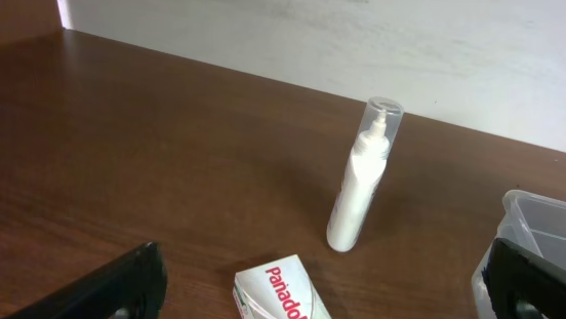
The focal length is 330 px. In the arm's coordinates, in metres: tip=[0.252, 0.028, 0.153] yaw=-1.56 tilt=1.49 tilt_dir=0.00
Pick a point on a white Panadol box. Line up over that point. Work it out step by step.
White Panadol box: at (274, 292)
Going straight down, the gripper lands: below the picture
Offset right in the picture: about -0.009 m
Offset up in the picture: about 0.078 m
Picture right, in the arm's axes = (cos(yaw), sin(yaw)) = (cos(-1.56), sin(-1.56)) = (0.011, -1.000)
Picture up, in the arm's axes = (-sin(yaw), cos(yaw)) = (1.000, 0.011)
Move = offset right * picture right + offset up * picture up = -0.009 * (0.011, -1.000) + 0.078 * (1.000, 0.011) = (0.078, 0.010) m
Target = tip + move = (0.252, 0.028) + (0.078, 0.010) = (0.330, 0.038) m
Distance to move = sqrt(0.078^2 + 0.010^2) = 0.079 m
Lined up already (within 0.02 m)? 0.079 >= 0.02, so no
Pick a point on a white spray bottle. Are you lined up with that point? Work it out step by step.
White spray bottle: at (383, 112)
Going straight down, the gripper lands: below the picture
Offset right in the picture: about 0.048 m
Offset up in the picture: about 0.166 m
Picture right, in the arm's axes = (cos(yaw), sin(yaw)) = (cos(-1.56), sin(-1.56)) = (0.011, -1.000)
Picture up, in the arm's axes = (-sin(yaw), cos(yaw)) = (1.000, 0.011)
Move = offset right * picture right + offset up * picture up = 0.048 * (0.011, -1.000) + 0.166 * (1.000, 0.011) = (0.167, -0.046) m
Target = tip + move = (0.252, 0.028) + (0.167, -0.046) = (0.419, -0.018) m
Distance to move = sqrt(0.167^2 + (-0.046)^2) = 0.173 m
Lined up (within 0.02 m)? 0.173 >= 0.02, so no
